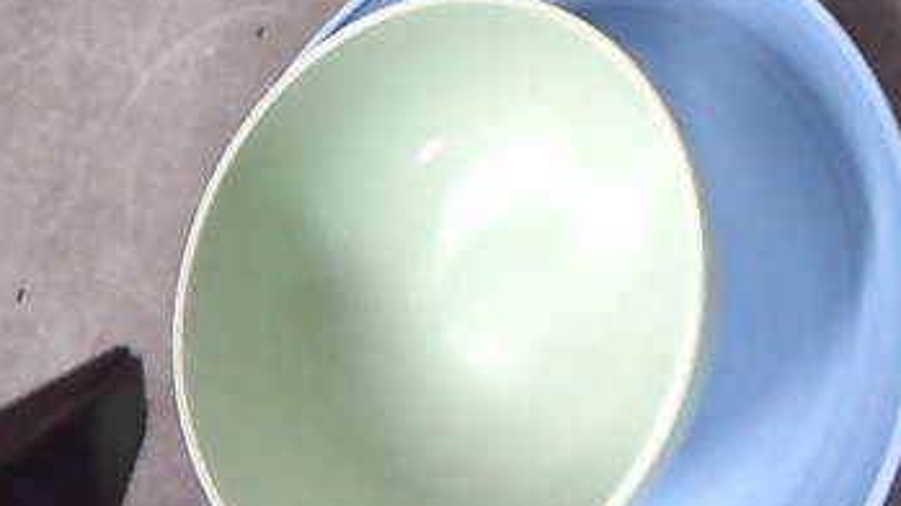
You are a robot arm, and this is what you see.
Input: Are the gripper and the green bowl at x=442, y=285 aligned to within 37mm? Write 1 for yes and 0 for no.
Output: 0
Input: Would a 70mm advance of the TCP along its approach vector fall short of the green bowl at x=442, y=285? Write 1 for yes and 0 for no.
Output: 1
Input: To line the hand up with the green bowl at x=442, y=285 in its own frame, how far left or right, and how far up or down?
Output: 33mm left, 75mm down
